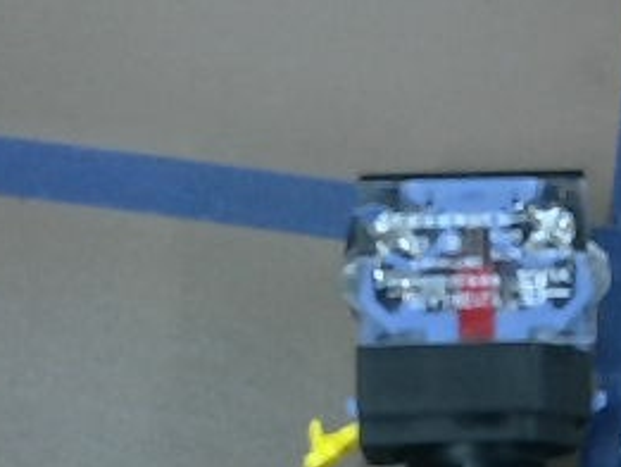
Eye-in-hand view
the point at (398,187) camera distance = 16 cm
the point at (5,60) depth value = 20 cm
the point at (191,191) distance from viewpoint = 19 cm
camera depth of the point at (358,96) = 19 cm
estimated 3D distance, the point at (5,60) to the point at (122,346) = 5 cm
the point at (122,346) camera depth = 18 cm
